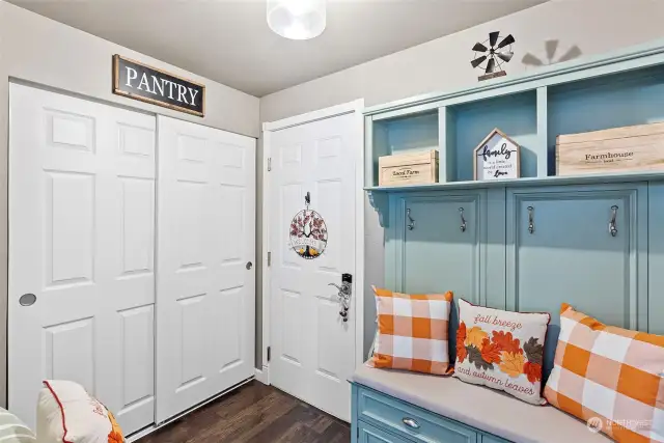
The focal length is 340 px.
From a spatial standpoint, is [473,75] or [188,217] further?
[188,217]

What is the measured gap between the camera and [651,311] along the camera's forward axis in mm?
1364

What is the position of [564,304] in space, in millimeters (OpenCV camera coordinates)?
(1023, 365, 1505)

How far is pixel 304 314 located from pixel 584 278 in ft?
5.72

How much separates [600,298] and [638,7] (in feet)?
3.99

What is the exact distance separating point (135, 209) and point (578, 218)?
239 centimetres

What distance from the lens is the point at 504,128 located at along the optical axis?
66.6 inches

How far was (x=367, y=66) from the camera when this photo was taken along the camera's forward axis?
2223mm

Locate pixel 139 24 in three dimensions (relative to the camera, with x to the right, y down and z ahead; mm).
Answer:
(-1014, -1038, 1805)

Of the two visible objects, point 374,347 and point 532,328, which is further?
point 374,347

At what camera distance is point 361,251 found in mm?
2227

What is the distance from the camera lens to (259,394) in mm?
2648

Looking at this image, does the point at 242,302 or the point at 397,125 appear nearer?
the point at 397,125

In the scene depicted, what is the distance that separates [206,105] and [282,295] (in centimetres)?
154

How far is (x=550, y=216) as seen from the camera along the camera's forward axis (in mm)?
1571

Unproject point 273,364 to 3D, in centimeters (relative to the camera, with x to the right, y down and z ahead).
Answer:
(-47, 116, 277)

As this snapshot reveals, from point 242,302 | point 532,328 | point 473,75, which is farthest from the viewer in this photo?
point 242,302

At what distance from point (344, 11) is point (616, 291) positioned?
1.75 meters

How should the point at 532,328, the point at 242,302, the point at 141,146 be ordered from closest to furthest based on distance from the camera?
the point at 532,328 → the point at 141,146 → the point at 242,302

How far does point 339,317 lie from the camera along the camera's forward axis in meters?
2.35

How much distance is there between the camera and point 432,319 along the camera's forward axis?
1.73 metres

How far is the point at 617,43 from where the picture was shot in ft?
4.77

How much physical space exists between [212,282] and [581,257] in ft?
7.41
